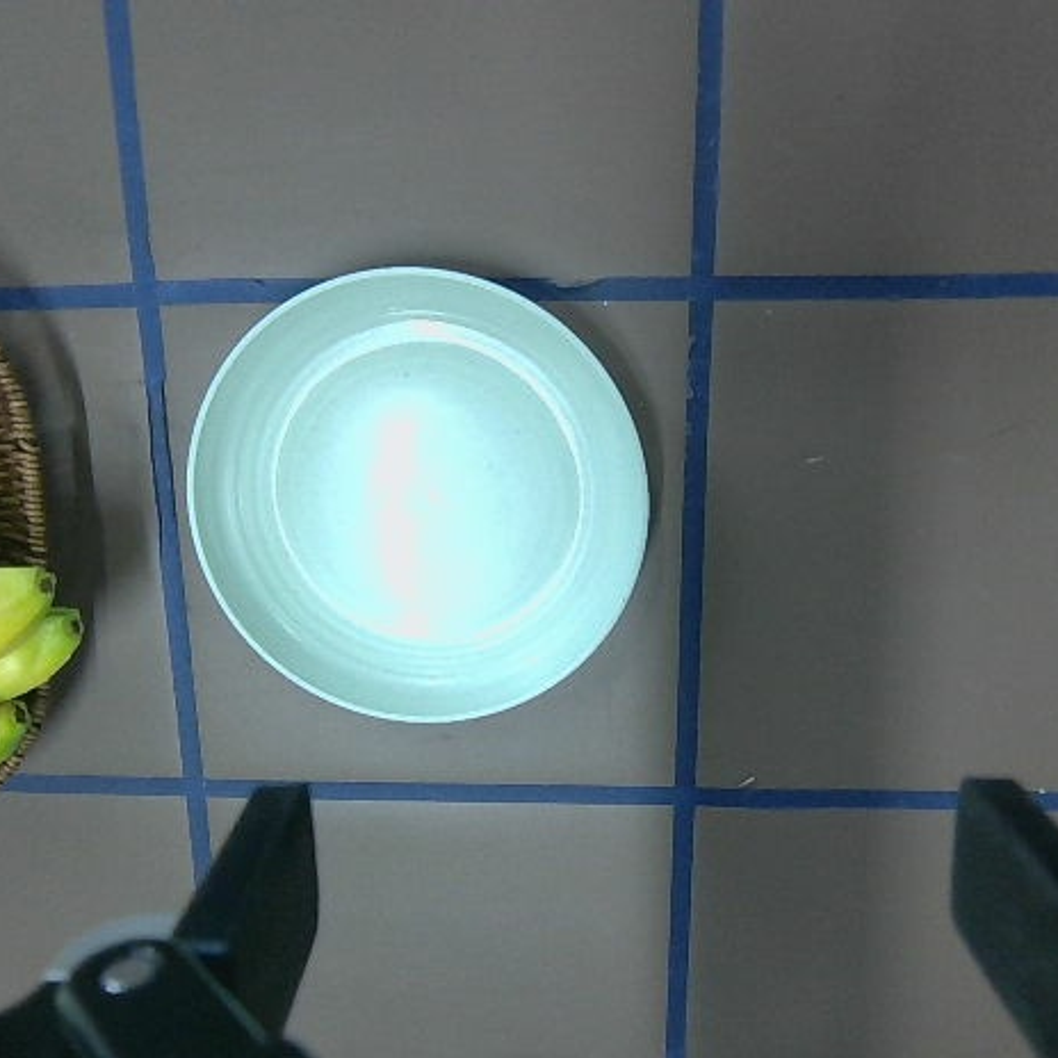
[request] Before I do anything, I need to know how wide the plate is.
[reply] 196 mm
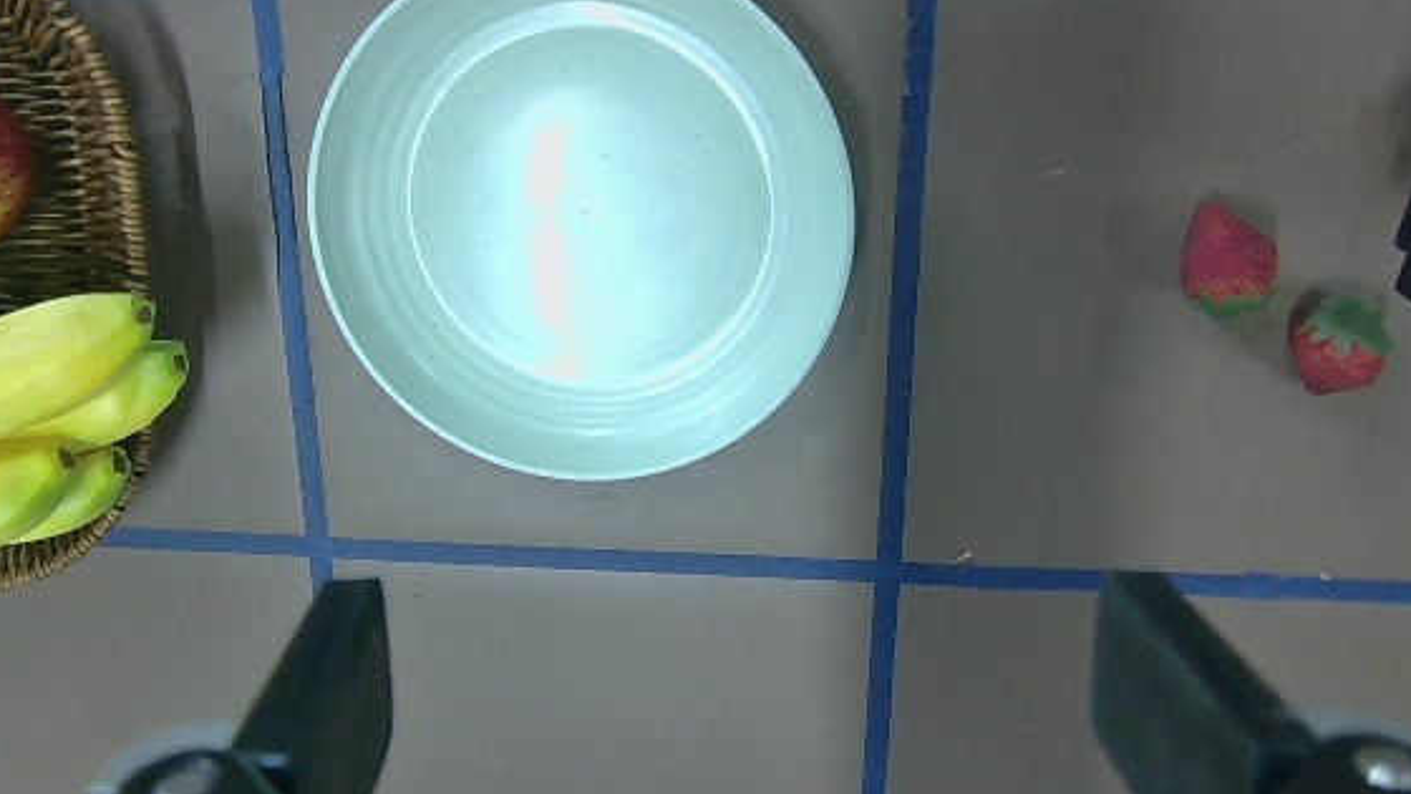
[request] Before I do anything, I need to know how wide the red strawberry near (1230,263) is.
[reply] 32 mm
